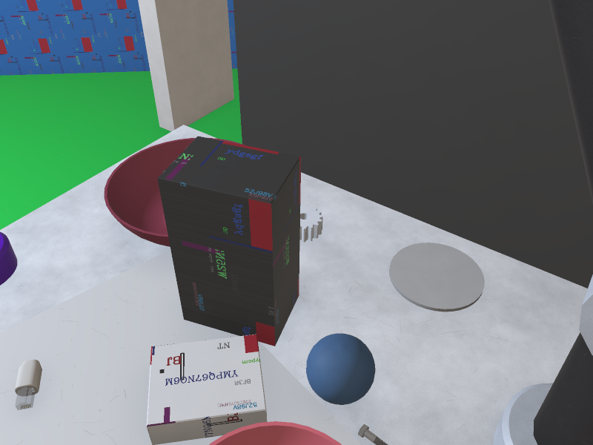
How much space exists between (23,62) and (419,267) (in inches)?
101.92

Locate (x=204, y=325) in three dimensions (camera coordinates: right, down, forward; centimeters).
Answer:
(-8.7, 9.7, 51.9)

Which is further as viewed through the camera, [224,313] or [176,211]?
[224,313]

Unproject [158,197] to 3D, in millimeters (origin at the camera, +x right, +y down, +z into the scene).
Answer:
(-166, -30, 660)

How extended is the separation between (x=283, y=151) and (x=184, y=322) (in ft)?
1.523

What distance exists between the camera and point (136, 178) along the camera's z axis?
650 mm

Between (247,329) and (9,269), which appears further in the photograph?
(9,269)

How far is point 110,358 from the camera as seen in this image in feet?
1.609

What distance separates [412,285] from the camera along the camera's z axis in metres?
0.557

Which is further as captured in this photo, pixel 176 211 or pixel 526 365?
pixel 526 365

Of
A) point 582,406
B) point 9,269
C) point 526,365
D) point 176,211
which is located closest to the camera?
point 582,406

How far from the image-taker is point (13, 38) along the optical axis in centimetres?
251.3

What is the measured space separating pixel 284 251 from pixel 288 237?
12 millimetres

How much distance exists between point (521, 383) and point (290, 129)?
0.546 meters

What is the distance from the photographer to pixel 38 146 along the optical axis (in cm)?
213.3

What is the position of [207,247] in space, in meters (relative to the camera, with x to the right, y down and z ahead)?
(-0.073, 0.020, 0.449)

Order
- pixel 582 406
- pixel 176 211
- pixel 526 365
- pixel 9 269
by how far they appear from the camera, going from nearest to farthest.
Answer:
pixel 582 406
pixel 176 211
pixel 526 365
pixel 9 269

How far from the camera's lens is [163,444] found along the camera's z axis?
1.406ft

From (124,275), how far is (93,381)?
0.128 metres

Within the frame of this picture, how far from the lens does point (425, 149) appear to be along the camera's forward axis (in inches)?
29.84

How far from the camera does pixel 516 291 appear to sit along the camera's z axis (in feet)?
1.830

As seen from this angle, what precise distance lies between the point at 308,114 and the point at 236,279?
44.9 cm

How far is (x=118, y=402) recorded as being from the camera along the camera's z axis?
457 mm
